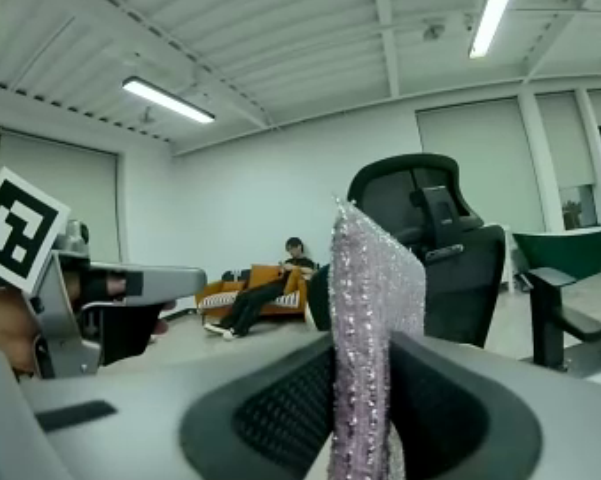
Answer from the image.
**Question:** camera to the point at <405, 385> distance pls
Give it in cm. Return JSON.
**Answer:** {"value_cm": 9}

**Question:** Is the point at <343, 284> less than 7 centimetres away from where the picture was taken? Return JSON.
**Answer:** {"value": false}

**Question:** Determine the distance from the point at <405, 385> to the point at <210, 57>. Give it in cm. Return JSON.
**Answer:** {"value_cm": 307}

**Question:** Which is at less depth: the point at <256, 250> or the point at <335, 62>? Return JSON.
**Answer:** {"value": "point at <335, 62>"}

